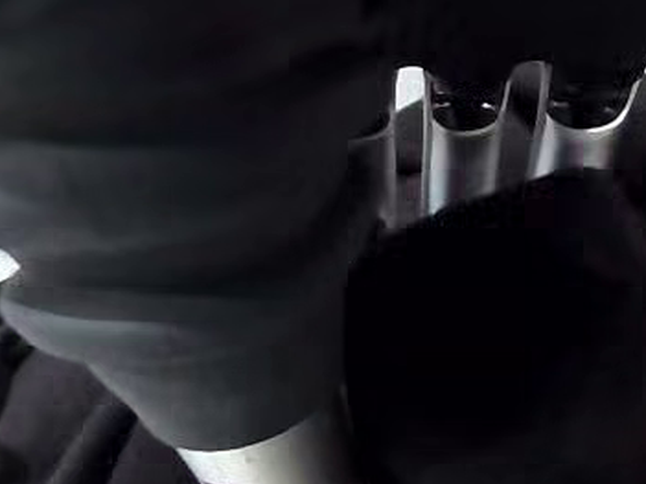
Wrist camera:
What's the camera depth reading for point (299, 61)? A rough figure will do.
~53 millimetres
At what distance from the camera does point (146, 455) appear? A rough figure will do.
~93 millimetres
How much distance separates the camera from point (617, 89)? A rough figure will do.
~84 millimetres
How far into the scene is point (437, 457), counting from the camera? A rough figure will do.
~77 millimetres
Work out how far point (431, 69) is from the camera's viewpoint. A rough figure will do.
~79 millimetres
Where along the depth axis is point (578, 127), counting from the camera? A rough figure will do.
~90 millimetres
